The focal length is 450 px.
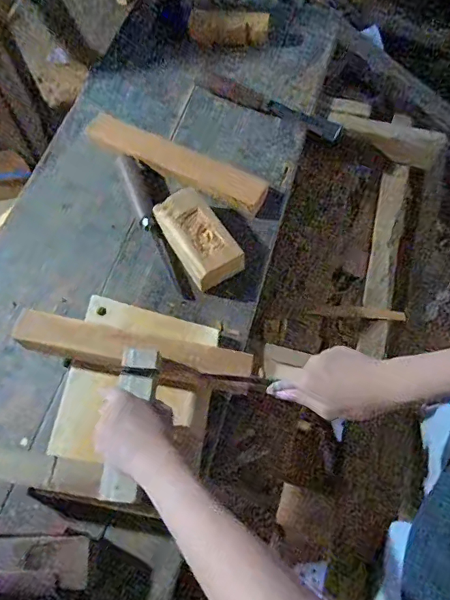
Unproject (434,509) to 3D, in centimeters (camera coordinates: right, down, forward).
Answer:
(20.1, 20.1, 43.3)

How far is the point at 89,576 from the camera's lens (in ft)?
1.579

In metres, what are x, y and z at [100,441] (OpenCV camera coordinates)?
(-0.122, 0.138, 0.442)

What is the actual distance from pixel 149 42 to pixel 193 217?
421 millimetres

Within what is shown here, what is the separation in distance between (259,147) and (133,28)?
1.162 ft

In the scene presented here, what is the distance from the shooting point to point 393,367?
16.23 inches

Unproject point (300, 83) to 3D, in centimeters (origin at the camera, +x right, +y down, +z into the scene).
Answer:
(13.6, -39.0, 81.3)

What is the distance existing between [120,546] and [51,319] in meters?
0.274

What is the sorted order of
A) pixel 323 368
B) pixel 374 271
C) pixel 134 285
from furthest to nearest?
pixel 374 271 > pixel 134 285 > pixel 323 368

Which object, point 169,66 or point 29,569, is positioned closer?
point 29,569

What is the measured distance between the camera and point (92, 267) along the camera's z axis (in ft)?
2.163

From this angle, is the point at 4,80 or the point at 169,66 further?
the point at 4,80

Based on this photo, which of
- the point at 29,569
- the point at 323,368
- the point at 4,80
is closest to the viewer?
the point at 323,368

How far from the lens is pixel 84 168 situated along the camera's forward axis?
734 mm

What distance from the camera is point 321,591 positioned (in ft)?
1.770

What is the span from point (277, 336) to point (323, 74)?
49.6cm

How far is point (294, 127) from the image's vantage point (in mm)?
769

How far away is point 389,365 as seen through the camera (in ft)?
1.360

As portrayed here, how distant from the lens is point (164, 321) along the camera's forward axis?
0.594 m

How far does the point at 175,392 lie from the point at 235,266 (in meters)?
0.189

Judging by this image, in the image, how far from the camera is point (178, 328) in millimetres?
583

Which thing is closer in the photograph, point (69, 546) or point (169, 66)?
point (69, 546)

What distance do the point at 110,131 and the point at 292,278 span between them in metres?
0.383
